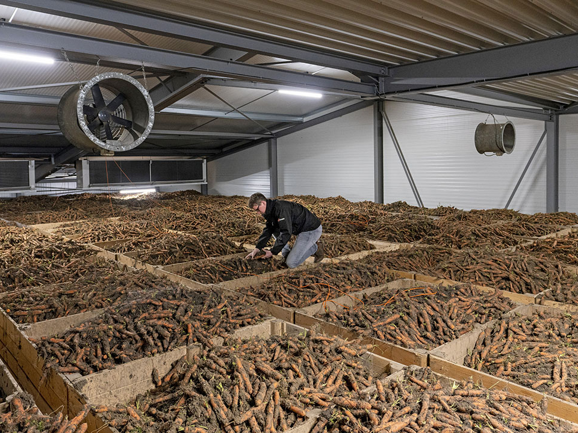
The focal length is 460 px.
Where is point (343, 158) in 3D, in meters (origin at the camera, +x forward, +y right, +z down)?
(15.92, 1.89, -2.02)

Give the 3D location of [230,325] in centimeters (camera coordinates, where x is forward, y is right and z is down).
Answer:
(391, -50, 94)

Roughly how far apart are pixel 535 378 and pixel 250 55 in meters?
7.22

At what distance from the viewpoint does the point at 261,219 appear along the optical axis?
35.9ft

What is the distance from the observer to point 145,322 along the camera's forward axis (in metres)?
3.66

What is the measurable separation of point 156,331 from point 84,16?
11.5 feet

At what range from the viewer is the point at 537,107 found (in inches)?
442

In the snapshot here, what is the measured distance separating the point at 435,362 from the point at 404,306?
98 cm

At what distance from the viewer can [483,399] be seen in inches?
113

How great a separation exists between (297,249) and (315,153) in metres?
10.5

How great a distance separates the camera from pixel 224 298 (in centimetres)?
430

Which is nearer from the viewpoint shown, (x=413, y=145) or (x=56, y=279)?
(x=56, y=279)

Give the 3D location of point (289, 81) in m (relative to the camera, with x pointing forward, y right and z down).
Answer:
(8.01, 0.00, -2.37)

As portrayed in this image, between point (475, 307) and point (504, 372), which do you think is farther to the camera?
point (475, 307)

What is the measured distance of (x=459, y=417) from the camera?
272cm

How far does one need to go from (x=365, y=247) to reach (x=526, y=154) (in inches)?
280

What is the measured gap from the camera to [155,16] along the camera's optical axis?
17.4 ft

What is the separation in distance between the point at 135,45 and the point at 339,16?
2571mm

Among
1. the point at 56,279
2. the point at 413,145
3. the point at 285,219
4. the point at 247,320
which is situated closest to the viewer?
the point at 247,320

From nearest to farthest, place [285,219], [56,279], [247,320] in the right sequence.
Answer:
[247,320] → [56,279] → [285,219]

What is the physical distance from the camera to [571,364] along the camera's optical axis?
11.4 feet

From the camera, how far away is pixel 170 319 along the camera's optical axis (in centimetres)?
378

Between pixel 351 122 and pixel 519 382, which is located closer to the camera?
pixel 519 382
